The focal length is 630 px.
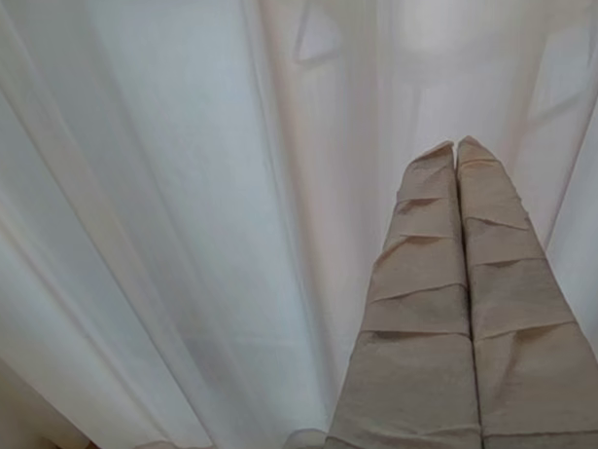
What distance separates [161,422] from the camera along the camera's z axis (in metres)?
1.098

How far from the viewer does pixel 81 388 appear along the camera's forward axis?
1.020 meters

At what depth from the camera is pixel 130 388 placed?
1015 millimetres

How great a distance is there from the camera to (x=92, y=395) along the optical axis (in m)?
1.043

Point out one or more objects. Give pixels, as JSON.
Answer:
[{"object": "sheers", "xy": [118, 181]}]
